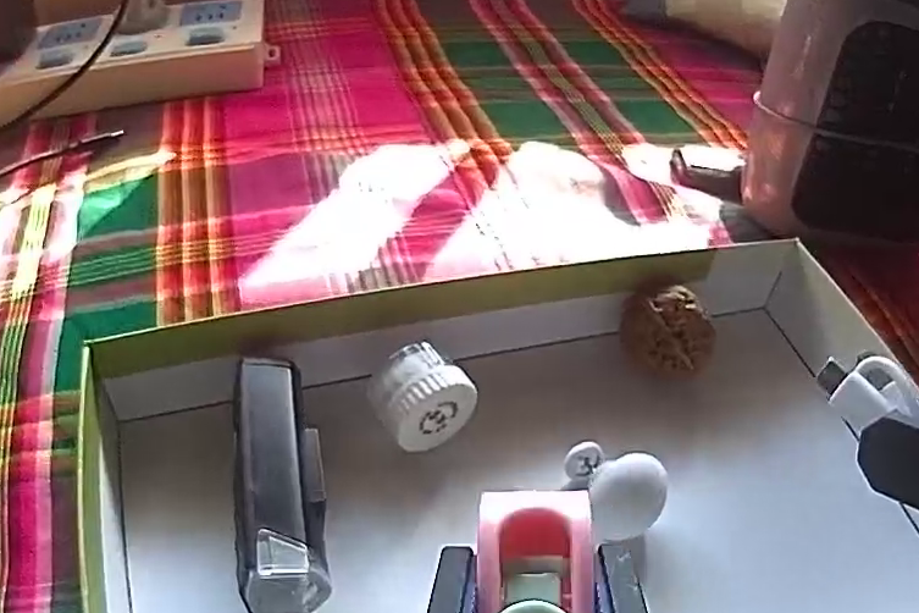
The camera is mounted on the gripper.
To line the walnut up horizontally with the white round cap @ (x=425, y=395) in the image, which way should it slide, left or right?
Left
If I exchange the positions of the walnut and the white round cap @ (x=425, y=395), which way does the white round cap @ (x=425, y=395) travel in this photo, left or right?
Right
